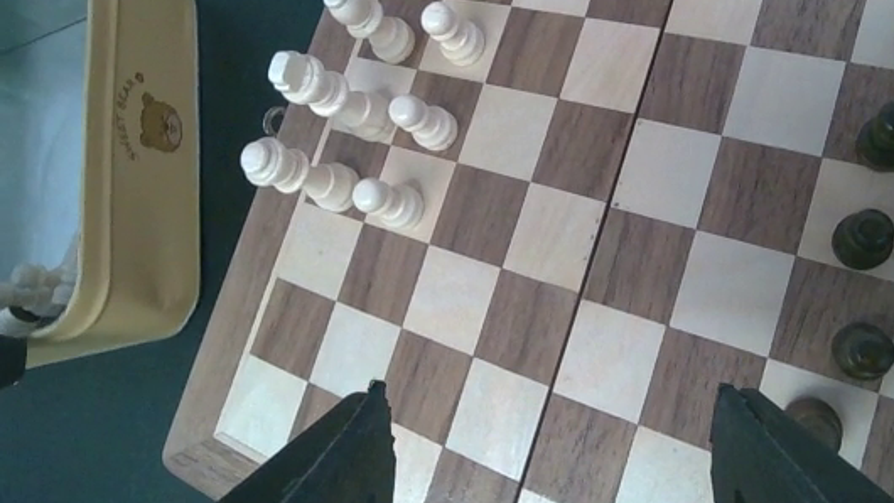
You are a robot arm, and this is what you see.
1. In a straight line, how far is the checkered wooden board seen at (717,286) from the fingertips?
114 mm
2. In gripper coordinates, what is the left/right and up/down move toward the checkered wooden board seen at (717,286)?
right by 51 mm, then down by 38 mm
